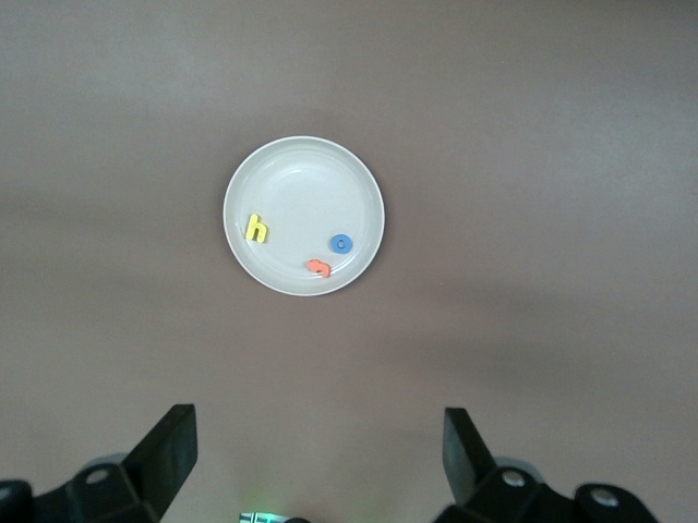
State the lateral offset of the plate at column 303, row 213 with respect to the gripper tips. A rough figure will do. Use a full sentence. The side offset from the fingertips to the plate works out to 0.05 meters to the left.
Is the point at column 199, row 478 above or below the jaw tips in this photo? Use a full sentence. In the photo, the point at column 199, row 478 is below the jaw tips.
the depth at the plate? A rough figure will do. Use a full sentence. Looking through the camera, the plate is about 0.54 meters away.
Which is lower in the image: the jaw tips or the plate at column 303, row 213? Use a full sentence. The jaw tips are lower in the image.
